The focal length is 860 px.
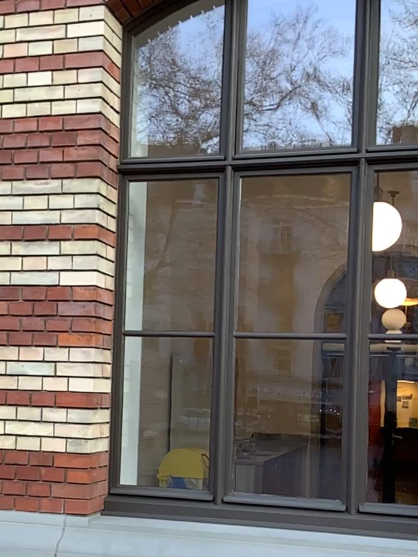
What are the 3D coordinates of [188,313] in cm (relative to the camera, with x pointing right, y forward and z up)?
(-11, 449, -18)

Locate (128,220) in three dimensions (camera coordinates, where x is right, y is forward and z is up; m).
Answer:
(-0.42, 4.51, 0.30)

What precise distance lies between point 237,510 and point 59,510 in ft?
2.66

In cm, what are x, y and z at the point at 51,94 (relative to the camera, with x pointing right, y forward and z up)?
(-74, 407, 85)

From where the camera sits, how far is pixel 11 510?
3840 millimetres

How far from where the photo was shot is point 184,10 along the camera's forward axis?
4291 millimetres

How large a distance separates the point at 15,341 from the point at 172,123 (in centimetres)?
145

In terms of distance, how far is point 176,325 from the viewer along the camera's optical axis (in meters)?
4.45

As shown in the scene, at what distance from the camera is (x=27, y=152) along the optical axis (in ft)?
13.3

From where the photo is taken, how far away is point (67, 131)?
4.03m

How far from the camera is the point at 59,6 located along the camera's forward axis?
4.12m

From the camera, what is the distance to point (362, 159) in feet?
12.9

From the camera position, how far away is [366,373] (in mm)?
3828

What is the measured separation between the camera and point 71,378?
152 inches

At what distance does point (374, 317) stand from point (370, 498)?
2.65 feet
